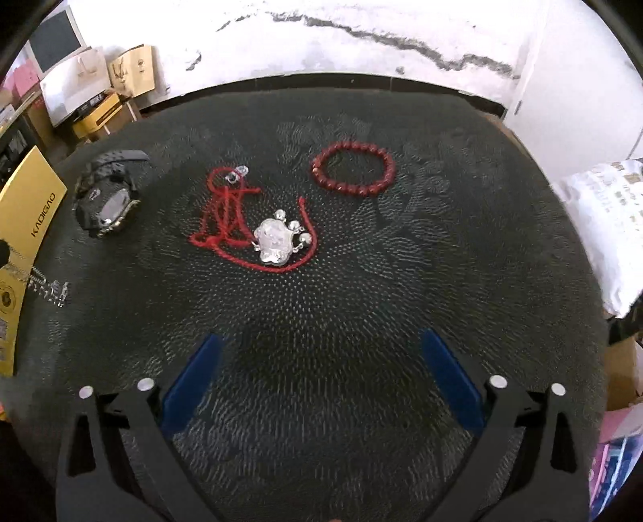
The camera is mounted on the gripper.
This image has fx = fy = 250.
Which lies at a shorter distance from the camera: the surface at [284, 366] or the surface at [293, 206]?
the surface at [284, 366]
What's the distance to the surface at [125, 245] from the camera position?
16 centimeters
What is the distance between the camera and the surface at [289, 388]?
11 centimeters
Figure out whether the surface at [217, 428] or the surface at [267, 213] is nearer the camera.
the surface at [217, 428]
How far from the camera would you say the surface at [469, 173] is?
18 centimeters
